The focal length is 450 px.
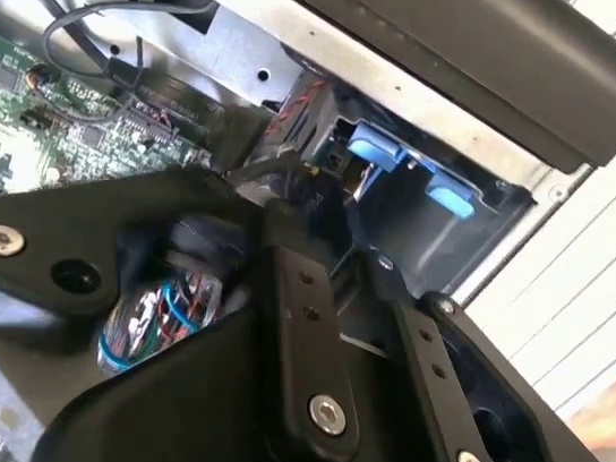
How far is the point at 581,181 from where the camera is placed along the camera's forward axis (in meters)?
0.14

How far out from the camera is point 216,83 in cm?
28.0

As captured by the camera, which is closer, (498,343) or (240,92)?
(240,92)

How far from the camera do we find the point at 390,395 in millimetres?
87

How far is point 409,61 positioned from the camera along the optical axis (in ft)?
0.41

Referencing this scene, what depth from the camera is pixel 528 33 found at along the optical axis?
12.1 centimetres

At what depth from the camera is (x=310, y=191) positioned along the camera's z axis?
153 millimetres

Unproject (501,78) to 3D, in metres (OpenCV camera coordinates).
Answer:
(0.054, -0.043, 0.125)

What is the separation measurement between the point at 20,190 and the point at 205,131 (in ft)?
0.46

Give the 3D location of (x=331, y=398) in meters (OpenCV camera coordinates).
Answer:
(0.004, 0.026, 0.071)

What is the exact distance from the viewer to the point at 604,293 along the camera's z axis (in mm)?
349

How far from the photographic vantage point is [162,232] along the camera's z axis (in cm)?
9.7

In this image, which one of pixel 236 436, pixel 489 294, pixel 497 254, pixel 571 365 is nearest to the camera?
pixel 236 436

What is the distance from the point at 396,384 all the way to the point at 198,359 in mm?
39

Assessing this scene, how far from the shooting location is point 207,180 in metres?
0.12

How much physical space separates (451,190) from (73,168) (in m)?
0.26

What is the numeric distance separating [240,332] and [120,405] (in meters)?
0.03

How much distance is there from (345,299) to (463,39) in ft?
0.25

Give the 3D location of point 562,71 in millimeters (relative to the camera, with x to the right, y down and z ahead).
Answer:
(71, -45, 125)

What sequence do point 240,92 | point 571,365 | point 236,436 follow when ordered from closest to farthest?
point 236,436
point 240,92
point 571,365

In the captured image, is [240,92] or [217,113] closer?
[240,92]

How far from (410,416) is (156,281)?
6.1cm

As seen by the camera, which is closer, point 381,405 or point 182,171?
point 381,405
